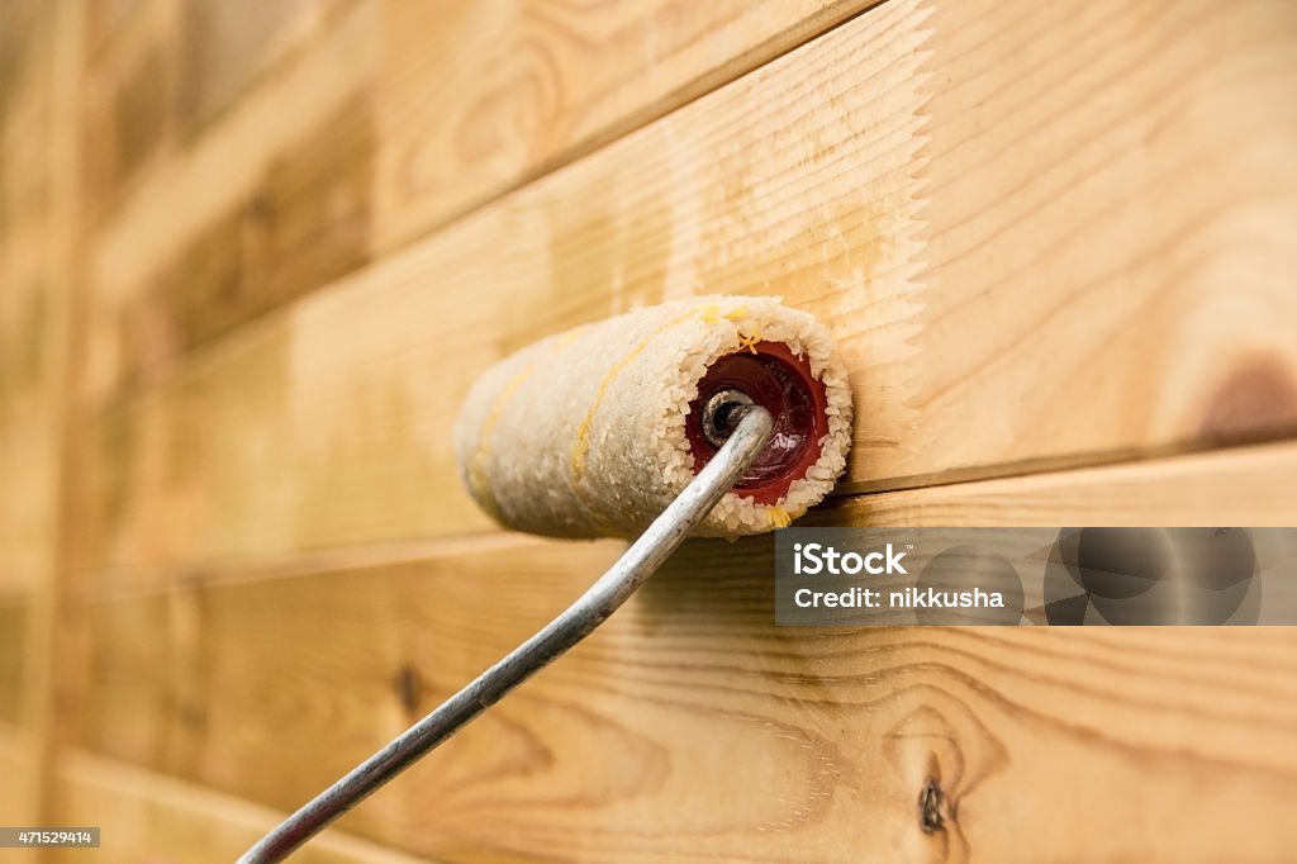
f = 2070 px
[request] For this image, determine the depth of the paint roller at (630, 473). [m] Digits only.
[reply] 0.474
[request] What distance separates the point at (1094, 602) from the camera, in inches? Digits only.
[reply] 17.1
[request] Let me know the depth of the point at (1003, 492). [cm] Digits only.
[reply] 45.5
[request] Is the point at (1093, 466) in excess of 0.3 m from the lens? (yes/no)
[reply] yes
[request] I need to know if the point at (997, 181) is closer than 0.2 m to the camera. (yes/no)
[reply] no
